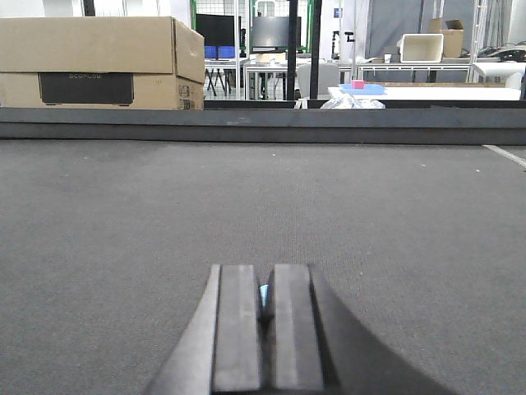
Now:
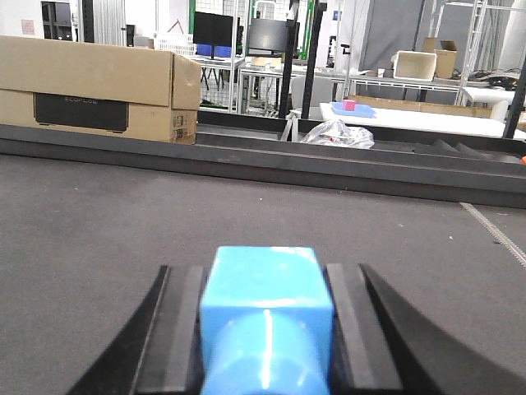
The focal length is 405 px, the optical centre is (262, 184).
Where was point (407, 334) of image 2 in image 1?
on the gripper
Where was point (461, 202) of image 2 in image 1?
[484, 145]
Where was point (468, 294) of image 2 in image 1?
[504, 211]
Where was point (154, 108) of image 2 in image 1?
[159, 76]
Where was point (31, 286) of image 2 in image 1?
[41, 230]
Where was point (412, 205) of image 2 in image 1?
[433, 150]
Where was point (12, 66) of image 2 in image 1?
[16, 47]
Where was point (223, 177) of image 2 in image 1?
[233, 141]
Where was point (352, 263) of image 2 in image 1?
[374, 196]
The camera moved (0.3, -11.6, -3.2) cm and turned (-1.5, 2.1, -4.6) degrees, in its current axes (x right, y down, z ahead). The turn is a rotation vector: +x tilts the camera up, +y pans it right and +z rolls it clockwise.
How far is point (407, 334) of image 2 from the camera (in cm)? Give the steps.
Same point in image 1: it moves with the camera, so can't triangulate
Depth by eye ≈ 7.8 cm
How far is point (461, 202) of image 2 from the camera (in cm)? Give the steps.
Same point in image 1: (484, 145)
Lens distortion: small
With the camera's turn undone = (484, 145) rotated by (1.5, -2.1, 4.6) degrees = (468, 152)
Parallax in y = 152 − 202 = -50 px
Pixels from centre = 152 − 184 = -32 px
Depth = (focal length × move down − pixels from centre × move ahead) / parallax = (405 × (-11.6) − (-32) × (-3.2)) / (-50) = (-4698 − 102.4) / (-50) = -4800.4 / (-50) = 96.0 cm
